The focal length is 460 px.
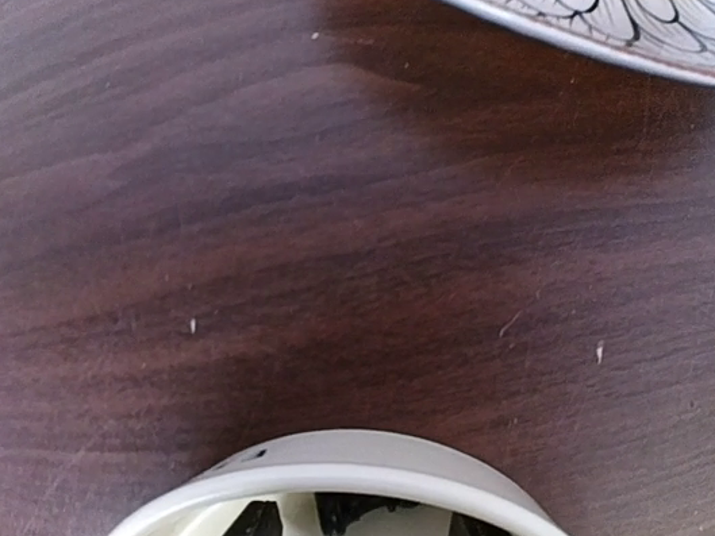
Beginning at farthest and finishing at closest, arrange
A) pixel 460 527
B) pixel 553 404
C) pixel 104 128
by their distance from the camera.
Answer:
pixel 104 128, pixel 553 404, pixel 460 527

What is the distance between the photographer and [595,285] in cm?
10.9

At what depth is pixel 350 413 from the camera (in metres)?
0.109

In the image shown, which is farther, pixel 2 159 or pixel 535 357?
pixel 2 159

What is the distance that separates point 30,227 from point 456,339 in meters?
0.137

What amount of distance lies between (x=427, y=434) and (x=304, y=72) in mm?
105

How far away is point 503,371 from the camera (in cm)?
10.8

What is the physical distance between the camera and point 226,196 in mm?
121

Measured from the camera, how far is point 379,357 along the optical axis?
111 mm

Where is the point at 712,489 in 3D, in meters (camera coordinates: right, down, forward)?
(0.106, 0.065, 0.096)

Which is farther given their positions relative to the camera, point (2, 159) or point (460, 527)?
point (2, 159)

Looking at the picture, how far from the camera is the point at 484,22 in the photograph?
0.404 ft

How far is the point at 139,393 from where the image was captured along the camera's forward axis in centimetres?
11.4

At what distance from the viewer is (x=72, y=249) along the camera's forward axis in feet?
0.402

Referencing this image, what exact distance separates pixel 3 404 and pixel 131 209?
0.082m

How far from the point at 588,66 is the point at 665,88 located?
28mm

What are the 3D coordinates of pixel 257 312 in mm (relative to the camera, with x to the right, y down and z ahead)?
(-26, 11, 115)

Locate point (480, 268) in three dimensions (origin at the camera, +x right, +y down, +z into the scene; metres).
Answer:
(0.031, 0.000, 0.112)

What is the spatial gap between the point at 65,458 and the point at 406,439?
0.104 metres

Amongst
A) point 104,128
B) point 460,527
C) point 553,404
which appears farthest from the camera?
point 104,128

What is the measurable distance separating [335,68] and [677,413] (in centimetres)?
13.8

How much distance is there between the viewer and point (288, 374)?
0.368 ft

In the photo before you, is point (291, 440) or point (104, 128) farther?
point (104, 128)
